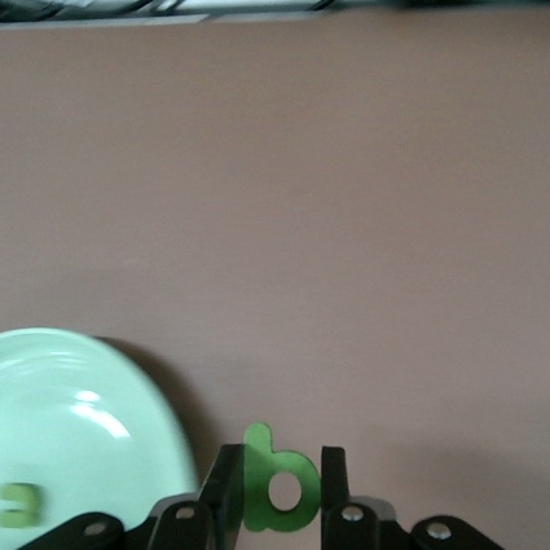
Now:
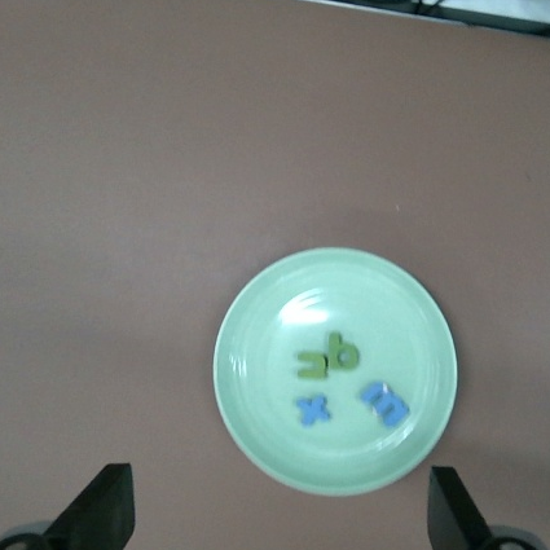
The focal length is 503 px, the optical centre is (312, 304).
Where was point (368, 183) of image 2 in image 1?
[93, 232]
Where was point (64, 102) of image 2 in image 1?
out of view
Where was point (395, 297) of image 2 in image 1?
[119, 385]
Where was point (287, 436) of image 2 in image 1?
out of view
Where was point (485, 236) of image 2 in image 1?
[247, 280]
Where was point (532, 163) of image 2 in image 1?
[300, 172]
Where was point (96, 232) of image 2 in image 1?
out of view
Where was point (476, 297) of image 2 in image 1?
[242, 370]
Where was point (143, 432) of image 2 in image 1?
out of view
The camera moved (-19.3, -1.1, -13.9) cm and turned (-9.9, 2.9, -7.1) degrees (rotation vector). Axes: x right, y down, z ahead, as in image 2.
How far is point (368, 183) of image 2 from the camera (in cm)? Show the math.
Match in image 1: (93, 232)
Lens distortion: small
With the camera's turn undone = (93, 232) rotated by (9.9, -2.9, 7.1) degrees = (68, 107)
Parallax in x = 68 - 368 = -300 px
Pixels from centre = 68 - 312 = -244 px
Depth = (focal length × move right - pixels from centre × move ahead) / parallax = (503 × (-19.3) - (-244) × (-13.9)) / (-300) = (-9707.9 - 3391.6) / (-300) = -13099.5 / (-300) = 43.7 cm
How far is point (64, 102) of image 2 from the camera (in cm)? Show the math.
Match in image 1: out of view, so can't triangulate
Depth by eye ≈ 47.9 cm
